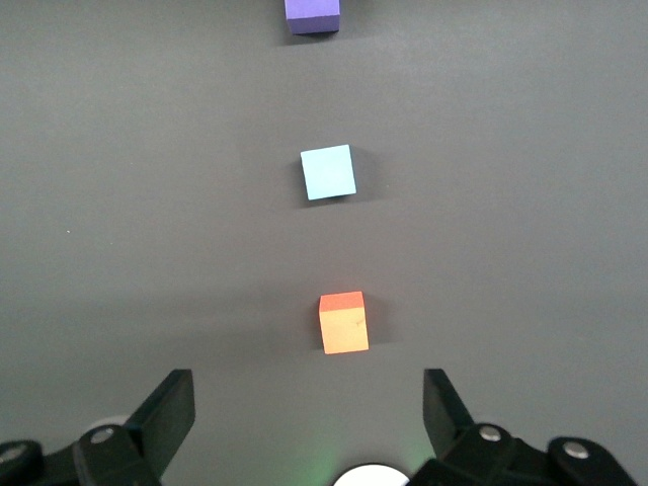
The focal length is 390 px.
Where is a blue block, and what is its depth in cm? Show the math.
Pixel: (327, 170)
Edge pixels: (324, 148), (332, 197)
Span in pixels = √((332 - 324)² + (197 - 148)²) = 50 px
Real span ≈ 5.9 cm
Distance from the camera = focal length × real span / span in pixels = 390 × 5.9 / 50 = 46.0 cm
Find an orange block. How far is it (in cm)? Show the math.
Pixel: (342, 323)
Edge pixels: (339, 292), (346, 353)
Span in pixels = √((346 - 339)² + (353 - 292)²) = 61 px
Real span ≈ 8.5 cm
Distance from the camera = focal length × real span / span in pixels = 390 × 8.5 / 61 = 54.3 cm
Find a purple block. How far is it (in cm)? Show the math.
Pixel: (312, 15)
Edge pixels: (286, 17), (339, 17)
Span in pixels = 339 - 286 = 53 px
Real span ≈ 6.1 cm
Distance from the camera = focal length × real span / span in pixels = 390 × 6.1 / 53 = 44.9 cm
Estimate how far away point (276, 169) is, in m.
0.537
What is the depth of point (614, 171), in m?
0.524
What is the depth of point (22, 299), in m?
0.593
